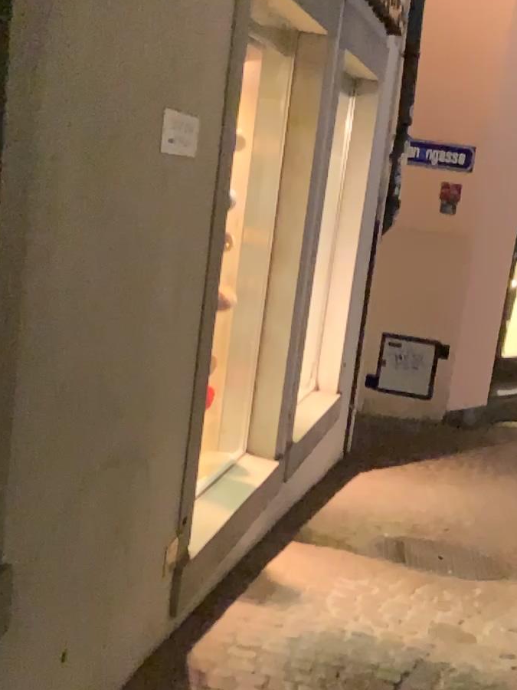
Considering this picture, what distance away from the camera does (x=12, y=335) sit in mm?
2233

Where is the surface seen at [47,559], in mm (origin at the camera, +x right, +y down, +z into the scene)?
(-452, 459, 2607)

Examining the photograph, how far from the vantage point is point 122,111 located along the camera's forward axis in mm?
2743

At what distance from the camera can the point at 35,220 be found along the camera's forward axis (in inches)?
91.9

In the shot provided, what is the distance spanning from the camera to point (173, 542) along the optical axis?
3.84m

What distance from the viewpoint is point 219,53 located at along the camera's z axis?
11.6 feet

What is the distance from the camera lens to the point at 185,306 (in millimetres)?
3573

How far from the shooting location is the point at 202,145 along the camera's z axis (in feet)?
11.6

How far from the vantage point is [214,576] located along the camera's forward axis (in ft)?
15.4

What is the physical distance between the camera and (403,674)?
13.3 feet
